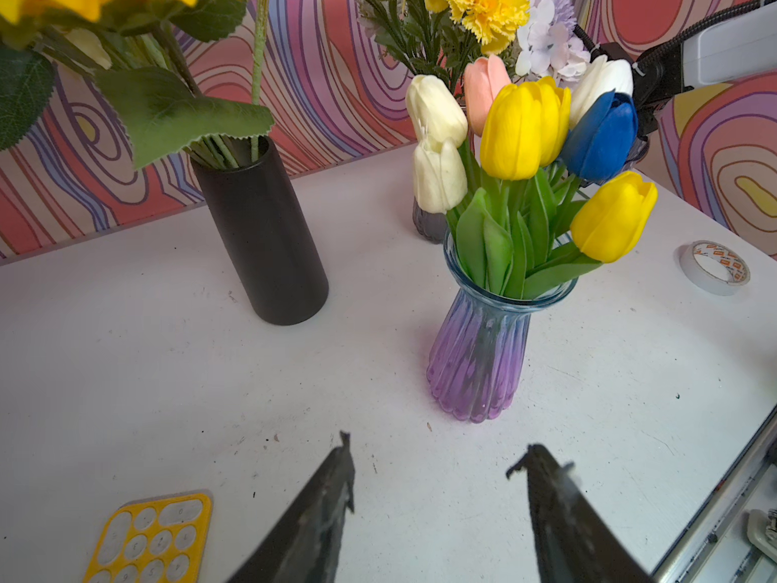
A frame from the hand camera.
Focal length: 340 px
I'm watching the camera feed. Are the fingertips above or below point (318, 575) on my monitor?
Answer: Above.
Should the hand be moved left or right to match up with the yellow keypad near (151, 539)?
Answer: Left.
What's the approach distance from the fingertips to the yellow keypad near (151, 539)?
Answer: Around 4.1 in.
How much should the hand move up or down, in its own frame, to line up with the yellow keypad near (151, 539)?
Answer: 9.4 in down.
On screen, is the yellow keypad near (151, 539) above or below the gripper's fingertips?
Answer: Below.
